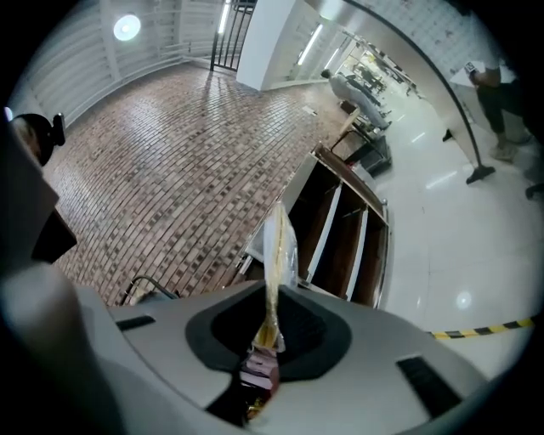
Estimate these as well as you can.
(1) the brick wall at x=170, y=188 or pixel x=311, y=171 nearer to camera
Solution: pixel x=311, y=171
(2) Along the viewing direction, how far away is pixel x=325, y=127, in cm?
Solution: 213.1
(3) Find the distance between pixel x=243, y=233 and the brick wall at x=170, y=188. In cm, please.
Solution: 73.7
(4) What's the depth of pixel x=365, y=155 in this frame, in cm?
Solution: 153.0
(5) Which has the larger distance to the camera, pixel x=243, y=233 or pixel x=203, y=127?
Solution: pixel x=203, y=127
